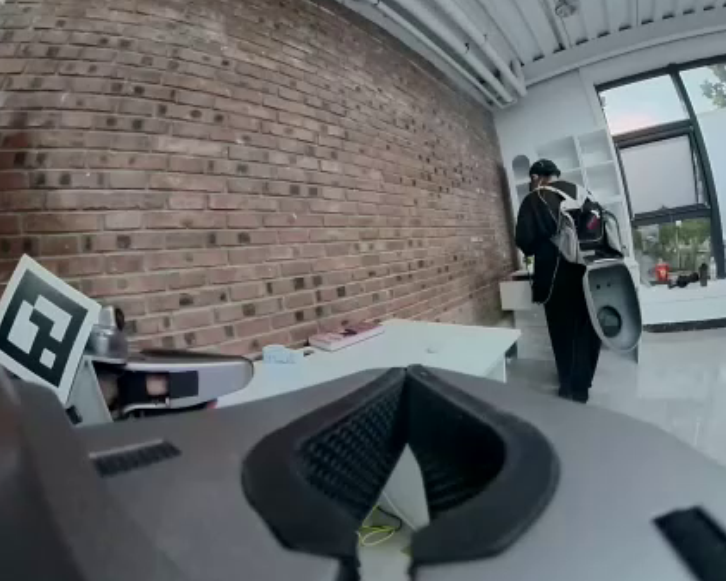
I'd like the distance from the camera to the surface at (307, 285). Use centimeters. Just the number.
99.2
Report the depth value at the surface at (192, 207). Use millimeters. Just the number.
725
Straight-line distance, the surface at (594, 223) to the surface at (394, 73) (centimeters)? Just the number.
147.8
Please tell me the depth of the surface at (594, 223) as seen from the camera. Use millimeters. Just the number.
1000
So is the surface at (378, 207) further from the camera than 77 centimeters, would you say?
Yes.
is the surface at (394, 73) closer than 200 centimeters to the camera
Yes.
